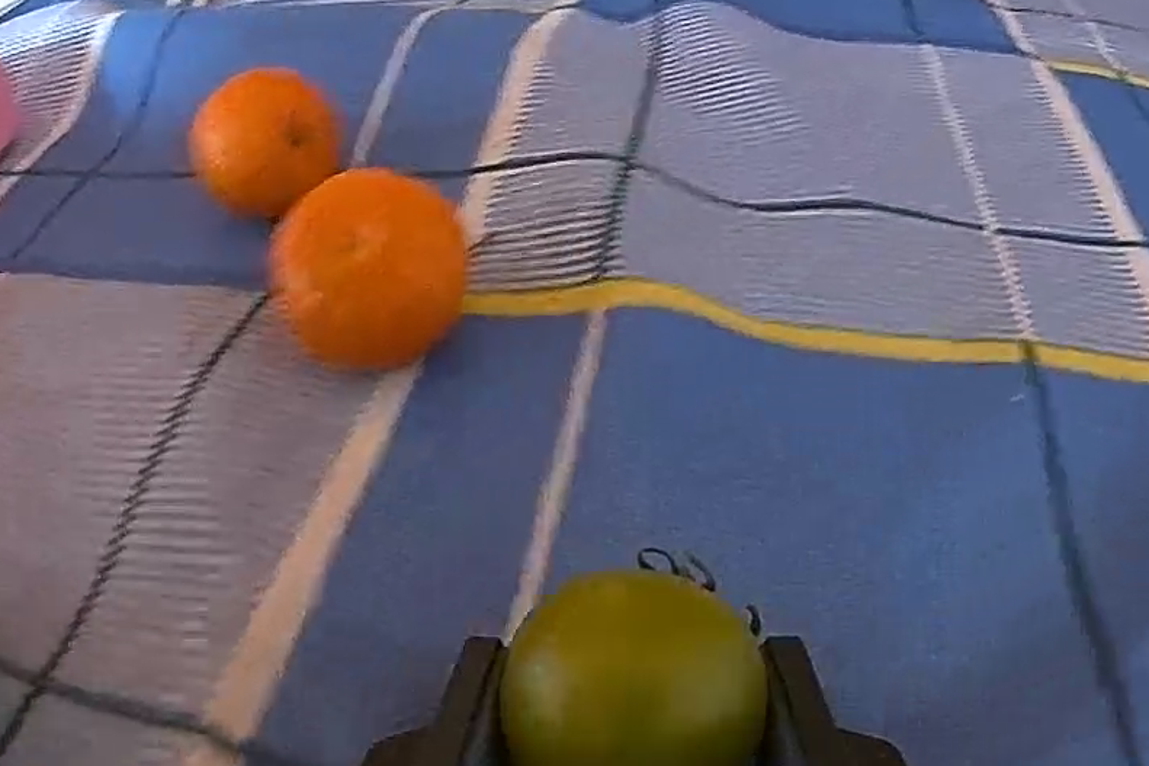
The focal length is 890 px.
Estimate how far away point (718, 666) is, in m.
0.101
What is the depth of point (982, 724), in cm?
11.8
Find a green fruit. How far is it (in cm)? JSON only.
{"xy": [629, 704], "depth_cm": 9.7}
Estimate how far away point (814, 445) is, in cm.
16.1
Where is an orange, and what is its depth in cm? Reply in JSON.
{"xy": [371, 252], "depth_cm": 16.1}
